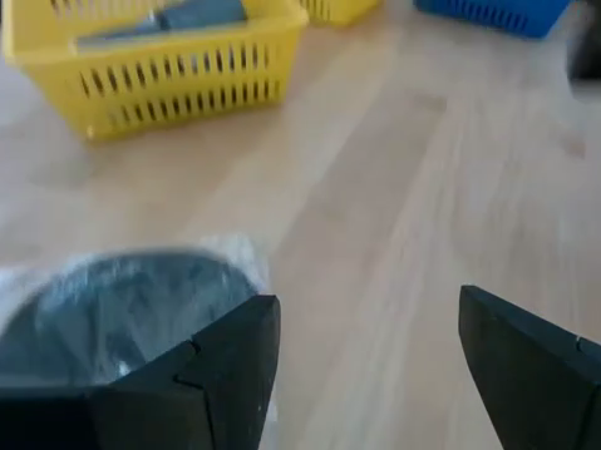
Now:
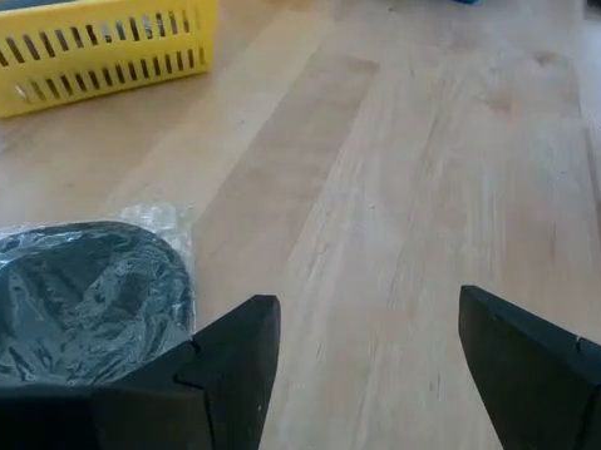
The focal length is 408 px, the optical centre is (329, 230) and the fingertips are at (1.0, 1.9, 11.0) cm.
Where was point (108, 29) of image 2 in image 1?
[196, 62]
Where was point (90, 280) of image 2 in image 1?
[174, 307]
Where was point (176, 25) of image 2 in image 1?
[257, 59]
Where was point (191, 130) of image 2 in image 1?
[264, 160]
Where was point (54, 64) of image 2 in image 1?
[143, 93]
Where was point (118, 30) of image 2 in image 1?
[205, 63]
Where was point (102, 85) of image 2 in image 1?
[182, 112]
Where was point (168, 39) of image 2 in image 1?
[248, 71]
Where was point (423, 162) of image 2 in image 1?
[495, 205]
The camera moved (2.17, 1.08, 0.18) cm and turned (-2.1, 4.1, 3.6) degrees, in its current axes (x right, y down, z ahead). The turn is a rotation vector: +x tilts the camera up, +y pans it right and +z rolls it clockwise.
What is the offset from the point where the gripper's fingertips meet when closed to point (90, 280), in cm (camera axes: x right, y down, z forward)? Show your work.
Same point in image 1: (174, 307)
Lens distortion: small
With the camera's turn undone = (174, 307) rotated by (2.1, -4.1, -3.6) degrees = (146, 304)
Parallax in x = 146 - 90 = 56 px
Pixels from centre = 146 - 329 = -183 px
Depth = (focal length * move right - pixels from centre * move ahead) / parallax = (408 * 2.17 - (-183) * 0.18) / 56 = (885.36 - (-32.94)) / 56 = 918.3 / 56 = 16.4 cm
Right of the camera = (x - centre x) * depth / focal length = (90 - 329) * 16.4 / 408 = -9.6 cm
Down from the camera = (y - centre y) * depth / focal length = (280 - 230) * 16.4 / 408 = 2.0 cm
From the fingertips = (right, down, depth) - fingertips = (-9.6, 2.0, 16.4) - (1.0, 1.9, 11.0) = (-10.6, 0.1, 5.4) cm
Between the fingers? no
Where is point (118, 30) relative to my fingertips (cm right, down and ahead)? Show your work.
Same point in image 1: (205, 63)
Lens distortion: small
With the camera's turn undone = (205, 63) rotated by (2.1, -4.1, -3.6) degrees = (159, 50)
Parallax in x = 159 - 118 = 41 px
Pixels from centre = 159 - 329 = -170 px
Depth = (focal length * move right - pixels from centre * move ahead) / parallax = (408 * 2.17 - (-170) * 0.18) / 41 = (885.36 - (-30.6)) / 41 = 915.96 / 41 = 22.3 cm
Right of the camera ~ -11.7 cm
Down from the camera ~ -11.1 cm
From the fingertips = (right, down, depth) - fingertips = (-11.7, -11.1, 22.3) - (1.0, 1.9, 11.0) = (-12.7, -13.0, 11.3) cm
Between the fingers? no
